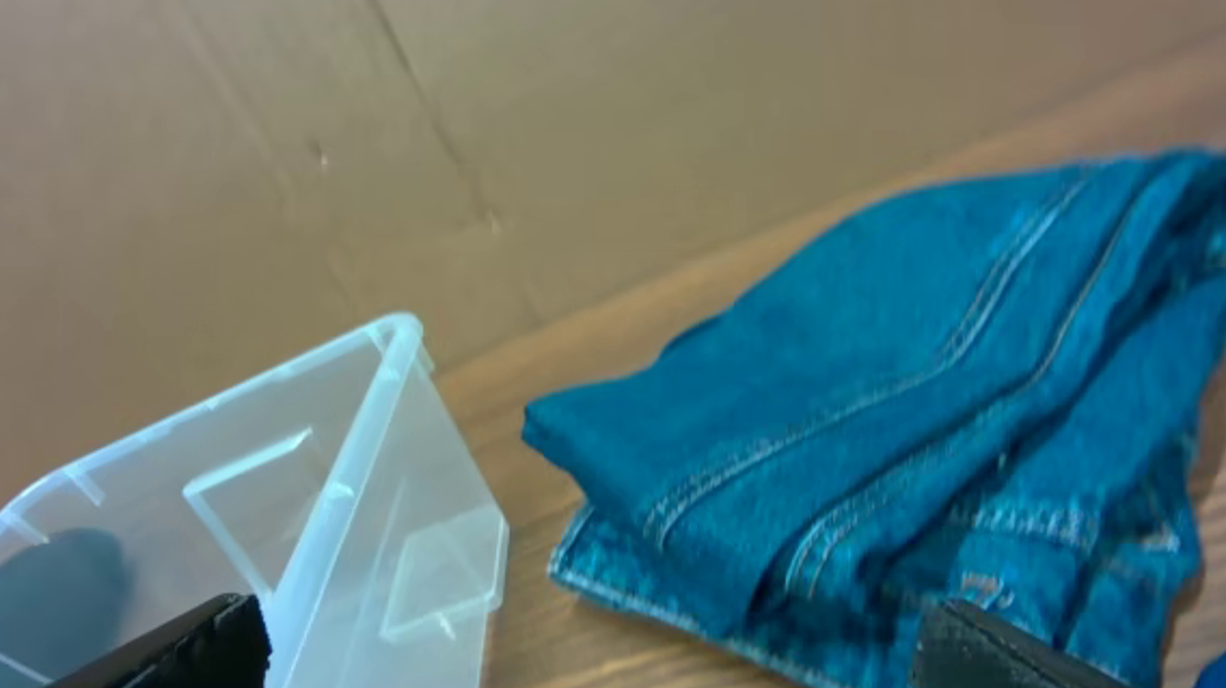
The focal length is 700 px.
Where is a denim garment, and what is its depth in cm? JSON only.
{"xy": [901, 441], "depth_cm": 25.4}
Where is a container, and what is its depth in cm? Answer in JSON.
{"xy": [344, 490], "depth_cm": 24.9}
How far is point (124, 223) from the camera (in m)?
0.591
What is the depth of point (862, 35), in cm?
53.2
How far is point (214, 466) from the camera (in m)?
0.407
